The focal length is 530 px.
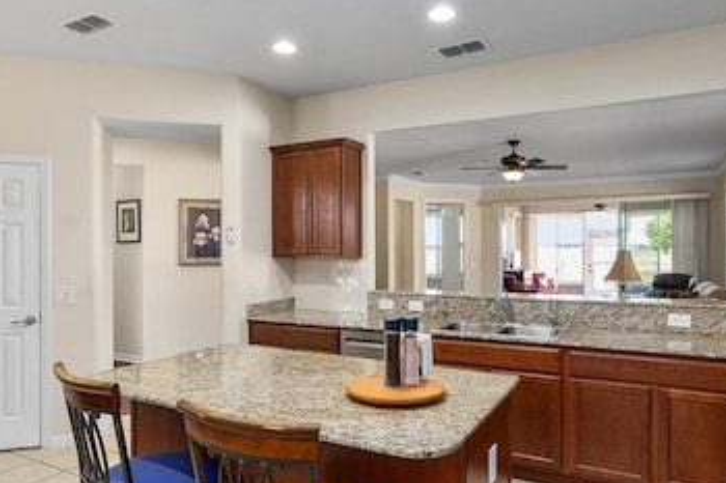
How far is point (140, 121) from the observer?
4.09 metres

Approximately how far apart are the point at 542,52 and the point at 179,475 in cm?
334

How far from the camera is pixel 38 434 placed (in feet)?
12.6

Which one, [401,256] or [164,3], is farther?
[401,256]

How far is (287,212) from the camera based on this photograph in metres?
4.49

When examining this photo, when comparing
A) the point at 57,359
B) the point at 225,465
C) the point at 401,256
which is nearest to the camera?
the point at 225,465

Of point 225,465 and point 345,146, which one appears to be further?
point 345,146

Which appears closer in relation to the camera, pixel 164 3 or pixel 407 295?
pixel 164 3

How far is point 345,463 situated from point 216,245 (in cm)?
457

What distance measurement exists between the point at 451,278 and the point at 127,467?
26.1 ft

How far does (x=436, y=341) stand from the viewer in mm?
3420

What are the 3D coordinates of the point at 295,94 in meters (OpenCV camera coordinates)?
(-0.58, -1.28, 4.68)

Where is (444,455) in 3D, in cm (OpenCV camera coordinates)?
(22, 57, 138)

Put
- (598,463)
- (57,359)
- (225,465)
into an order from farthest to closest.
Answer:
1. (57,359)
2. (598,463)
3. (225,465)

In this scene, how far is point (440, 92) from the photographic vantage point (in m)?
4.12

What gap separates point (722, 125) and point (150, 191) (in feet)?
18.8

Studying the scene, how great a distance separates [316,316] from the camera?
4.31 m

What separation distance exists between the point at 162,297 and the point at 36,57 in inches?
110

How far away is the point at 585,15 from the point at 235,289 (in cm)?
304

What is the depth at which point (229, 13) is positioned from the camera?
3.10 meters

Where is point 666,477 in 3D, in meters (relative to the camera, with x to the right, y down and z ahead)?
(1.63, 1.27, 2.76)

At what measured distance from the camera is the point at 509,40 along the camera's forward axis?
342 cm

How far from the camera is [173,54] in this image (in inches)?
149
